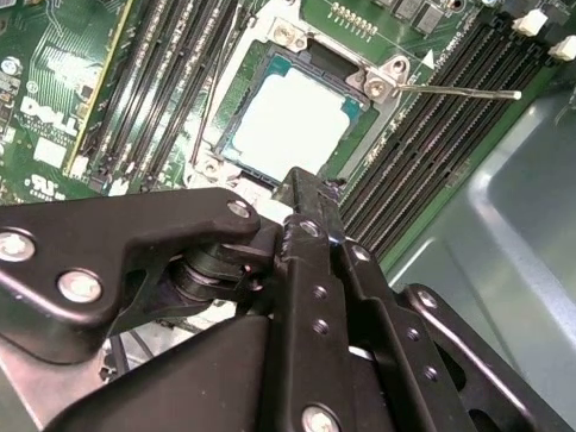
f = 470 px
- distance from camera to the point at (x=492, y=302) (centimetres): 19.0
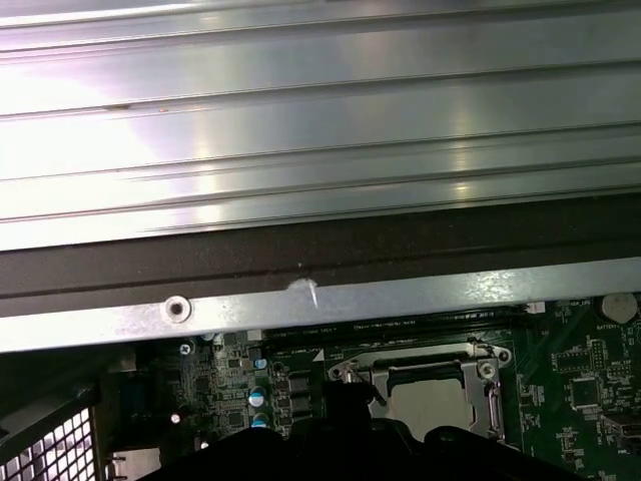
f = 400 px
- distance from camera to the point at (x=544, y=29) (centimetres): 24.7
